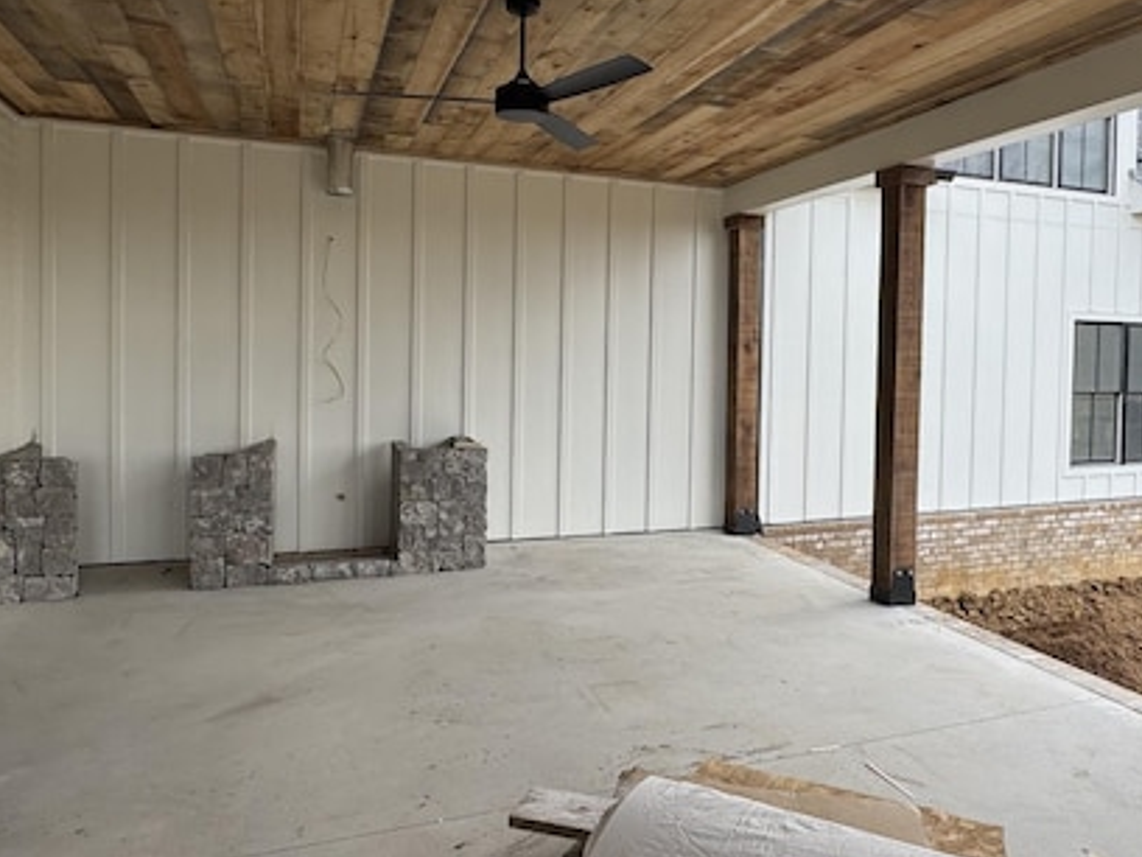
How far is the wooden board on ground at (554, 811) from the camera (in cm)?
248.8
